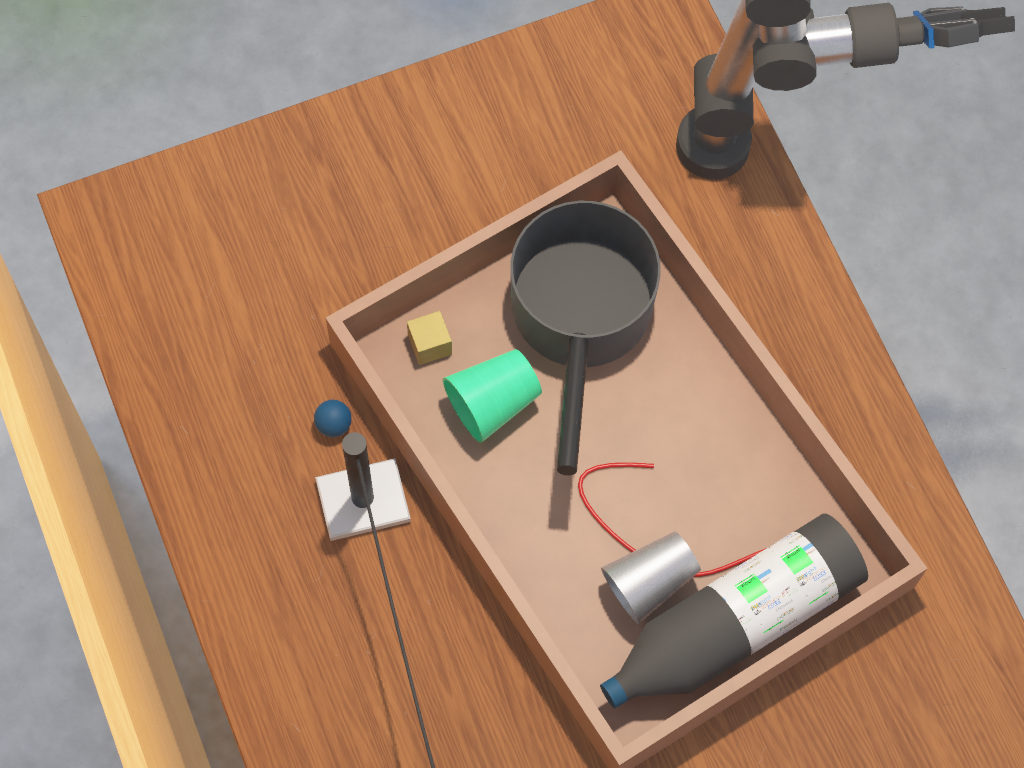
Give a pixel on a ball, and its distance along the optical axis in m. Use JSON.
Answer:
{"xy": [332, 418], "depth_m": 2.418}

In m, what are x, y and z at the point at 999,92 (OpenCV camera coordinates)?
(0.826, -0.494, 3.647)

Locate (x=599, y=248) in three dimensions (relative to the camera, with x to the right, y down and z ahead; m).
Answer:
(0.103, -0.160, 2.538)

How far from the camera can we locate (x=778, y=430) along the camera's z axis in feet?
8.074

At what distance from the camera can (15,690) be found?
3.244 m

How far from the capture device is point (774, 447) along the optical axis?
8.049 ft

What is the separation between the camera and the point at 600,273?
99.46 inches

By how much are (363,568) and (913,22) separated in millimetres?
844

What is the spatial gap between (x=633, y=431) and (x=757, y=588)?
259mm

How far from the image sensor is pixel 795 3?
2223mm

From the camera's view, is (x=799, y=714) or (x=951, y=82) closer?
(x=799, y=714)

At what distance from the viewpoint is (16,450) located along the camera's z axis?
2022 millimetres

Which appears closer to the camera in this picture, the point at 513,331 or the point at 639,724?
the point at 639,724

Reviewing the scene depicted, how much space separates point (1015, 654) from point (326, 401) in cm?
81.6

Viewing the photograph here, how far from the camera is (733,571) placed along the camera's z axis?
233.1cm

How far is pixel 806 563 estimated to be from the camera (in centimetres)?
231.1

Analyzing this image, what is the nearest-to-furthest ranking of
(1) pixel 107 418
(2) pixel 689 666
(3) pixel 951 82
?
(2) pixel 689 666 < (1) pixel 107 418 < (3) pixel 951 82

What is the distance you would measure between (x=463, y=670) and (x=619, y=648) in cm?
17.3

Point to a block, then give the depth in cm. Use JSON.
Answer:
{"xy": [429, 337], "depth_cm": 245.4}
